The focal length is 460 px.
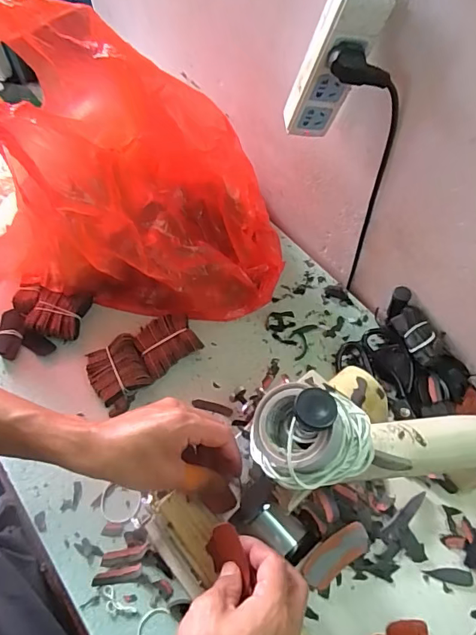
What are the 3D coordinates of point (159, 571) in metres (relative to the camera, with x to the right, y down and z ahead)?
(-0.088, 0.283, 0.516)

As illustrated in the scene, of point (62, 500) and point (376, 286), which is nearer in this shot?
point (62, 500)

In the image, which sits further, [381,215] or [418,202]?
[381,215]

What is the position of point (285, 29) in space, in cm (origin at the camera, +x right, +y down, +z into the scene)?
(5.9, -36.4, 58.7)

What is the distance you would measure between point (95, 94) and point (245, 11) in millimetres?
224

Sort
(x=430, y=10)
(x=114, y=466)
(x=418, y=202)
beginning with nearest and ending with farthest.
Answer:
(x=114, y=466), (x=430, y=10), (x=418, y=202)

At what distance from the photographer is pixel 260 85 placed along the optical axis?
25.70 inches

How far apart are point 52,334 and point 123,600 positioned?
13.67 inches

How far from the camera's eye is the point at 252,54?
635mm

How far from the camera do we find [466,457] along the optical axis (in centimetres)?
35.3

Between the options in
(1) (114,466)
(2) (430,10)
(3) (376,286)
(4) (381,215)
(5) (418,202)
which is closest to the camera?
(1) (114,466)

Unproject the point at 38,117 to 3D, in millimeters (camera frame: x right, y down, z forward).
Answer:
(-225, -227, 523)

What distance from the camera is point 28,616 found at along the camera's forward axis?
48.7 cm

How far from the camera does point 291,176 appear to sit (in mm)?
709

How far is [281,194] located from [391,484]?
1.577 ft

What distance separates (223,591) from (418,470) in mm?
168

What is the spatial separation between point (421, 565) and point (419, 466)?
0.119m

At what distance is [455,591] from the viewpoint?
393 mm

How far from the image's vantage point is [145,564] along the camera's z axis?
0.519 metres

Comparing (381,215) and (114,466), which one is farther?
(381,215)

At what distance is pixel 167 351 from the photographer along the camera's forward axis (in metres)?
0.641

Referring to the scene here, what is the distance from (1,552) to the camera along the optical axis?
0.518 meters

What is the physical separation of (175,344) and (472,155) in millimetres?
416
